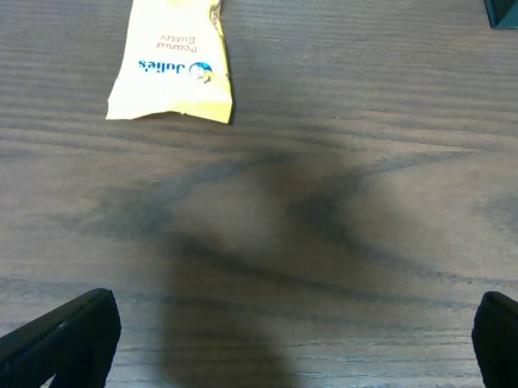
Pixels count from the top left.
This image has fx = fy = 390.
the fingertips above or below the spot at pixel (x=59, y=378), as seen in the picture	above
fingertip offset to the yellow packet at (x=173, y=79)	left: 64 millimeters / up: 27 millimeters / forward: 136 millimeters
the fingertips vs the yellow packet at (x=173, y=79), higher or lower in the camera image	lower
